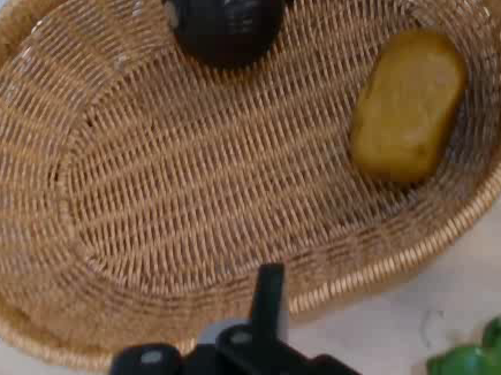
Does the yellow potato measure less than 9 cm from side to side? (yes/no) Yes.
How far is the yellow potato from me, looking through this camera? Answer in a sentence. It's roughly 38.0 cm from the lens.
How long is the yellow potato, as best you can tell? Tell me briefly. 8.7 cm, roughly.
